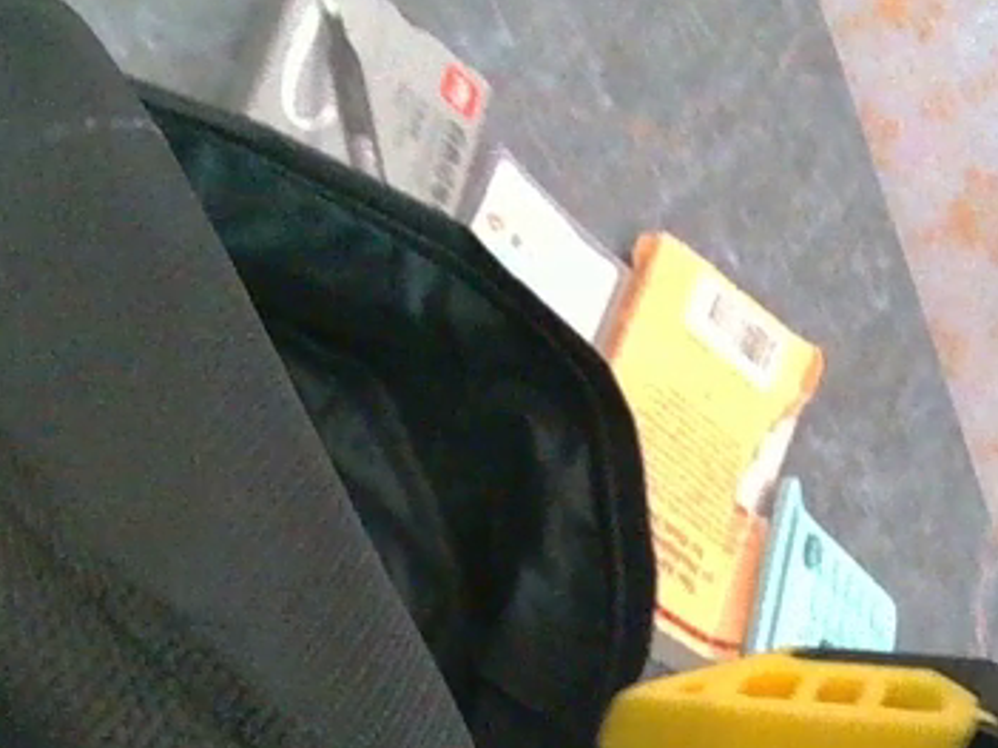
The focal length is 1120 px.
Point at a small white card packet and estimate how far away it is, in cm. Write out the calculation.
Pixel: (365, 86)
Edge pixels: (269, 25), (478, 128)
Apparent span = sqrt((478 - 269)^2 + (128 - 25)^2) = 233 px
Real span: about 8.5 cm
Depth = focal length * real span / apparent span = 1120 * 8.5 / 233 = 40.9 cm
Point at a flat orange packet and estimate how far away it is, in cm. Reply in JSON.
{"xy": [712, 399], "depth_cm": 50.9}
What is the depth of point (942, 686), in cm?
19.1
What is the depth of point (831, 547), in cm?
54.8
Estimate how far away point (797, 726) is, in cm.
19.2
